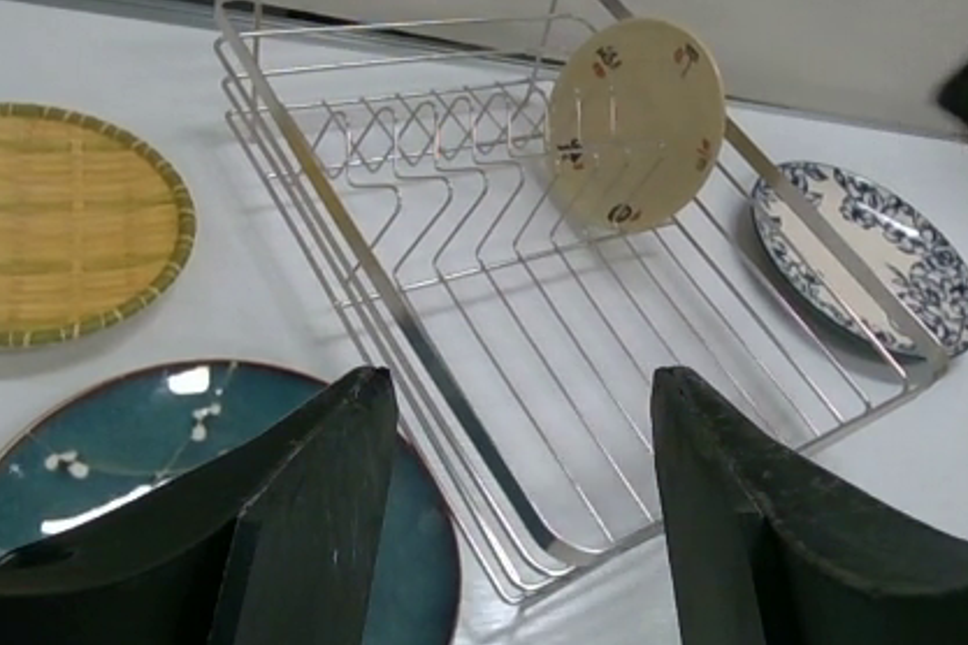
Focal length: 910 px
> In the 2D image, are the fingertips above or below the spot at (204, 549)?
above
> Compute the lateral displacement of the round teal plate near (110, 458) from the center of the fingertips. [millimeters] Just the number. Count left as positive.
+201
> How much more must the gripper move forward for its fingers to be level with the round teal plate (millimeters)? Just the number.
121
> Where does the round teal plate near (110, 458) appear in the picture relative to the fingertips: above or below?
below
